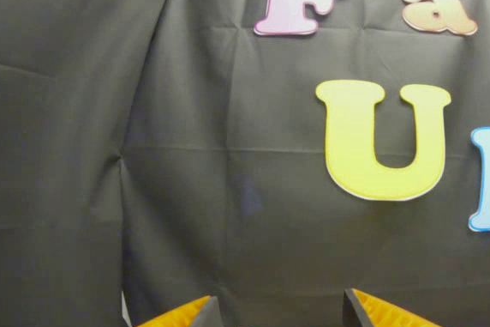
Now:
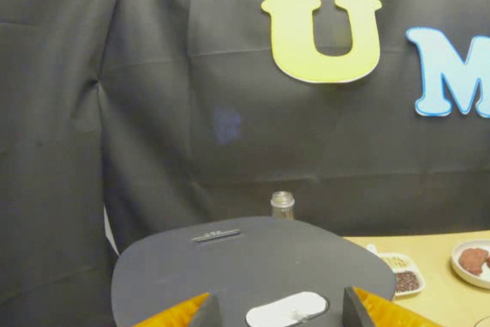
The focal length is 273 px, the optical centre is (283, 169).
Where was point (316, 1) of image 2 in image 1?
[380, 91]
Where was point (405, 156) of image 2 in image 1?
[451, 273]
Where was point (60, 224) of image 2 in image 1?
[72, 311]
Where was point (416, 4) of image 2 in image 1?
[482, 93]
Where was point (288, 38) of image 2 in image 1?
[344, 139]
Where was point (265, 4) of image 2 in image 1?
[320, 90]
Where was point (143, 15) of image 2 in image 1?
[176, 84]
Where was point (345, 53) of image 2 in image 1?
[407, 164]
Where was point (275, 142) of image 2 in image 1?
[318, 259]
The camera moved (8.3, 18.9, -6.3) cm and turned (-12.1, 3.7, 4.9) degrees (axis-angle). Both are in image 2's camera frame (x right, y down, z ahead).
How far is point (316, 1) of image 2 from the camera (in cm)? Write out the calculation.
In image 1: (380, 91)
Lens distortion: too large to triangulate
Depth by eye ≈ 66.8 cm
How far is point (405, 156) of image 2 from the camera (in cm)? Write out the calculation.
In image 1: (451, 273)
Lens distortion: too large to triangulate
Depth by eye ≈ 72.3 cm
